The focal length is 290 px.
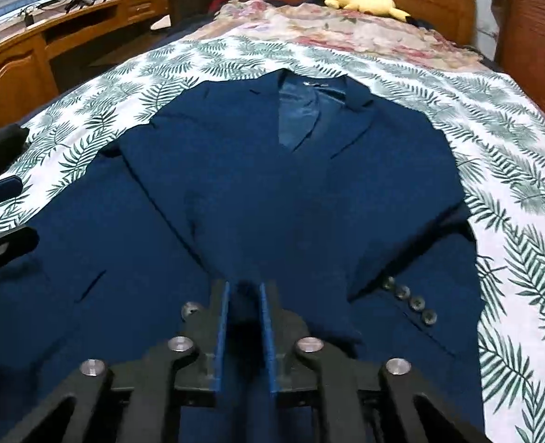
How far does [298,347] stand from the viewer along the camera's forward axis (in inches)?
3.20

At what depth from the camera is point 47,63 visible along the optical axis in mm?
818

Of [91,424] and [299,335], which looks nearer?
[91,424]

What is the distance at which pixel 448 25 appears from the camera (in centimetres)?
113.7

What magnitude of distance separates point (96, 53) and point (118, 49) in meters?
0.143

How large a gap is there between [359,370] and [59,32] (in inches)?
61.53

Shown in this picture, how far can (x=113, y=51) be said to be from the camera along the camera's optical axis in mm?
1223

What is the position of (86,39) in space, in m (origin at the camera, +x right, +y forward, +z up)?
(-0.889, 0.977, 0.893)

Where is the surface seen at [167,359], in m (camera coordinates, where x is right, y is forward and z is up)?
(-0.029, 0.072, -0.040)

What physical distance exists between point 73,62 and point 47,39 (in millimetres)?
222

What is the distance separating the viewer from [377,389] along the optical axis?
0.213 ft

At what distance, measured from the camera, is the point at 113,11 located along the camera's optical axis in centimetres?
106.6

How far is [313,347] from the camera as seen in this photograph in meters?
0.081

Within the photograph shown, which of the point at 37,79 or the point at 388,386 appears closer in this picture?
the point at 388,386

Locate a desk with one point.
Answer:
(13, 52)

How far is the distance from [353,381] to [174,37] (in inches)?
55.25

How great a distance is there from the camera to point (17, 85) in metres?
0.713
